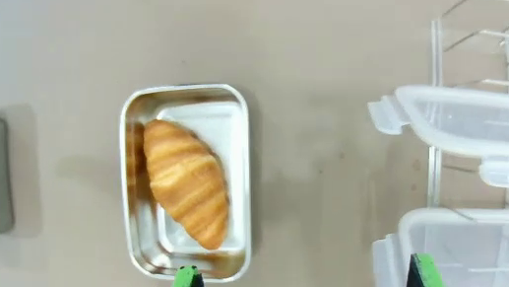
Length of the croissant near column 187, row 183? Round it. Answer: 5 inches
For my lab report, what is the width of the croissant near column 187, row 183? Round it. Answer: 3 inches
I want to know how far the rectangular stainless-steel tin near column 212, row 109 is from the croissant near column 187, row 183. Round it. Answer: 3 inches
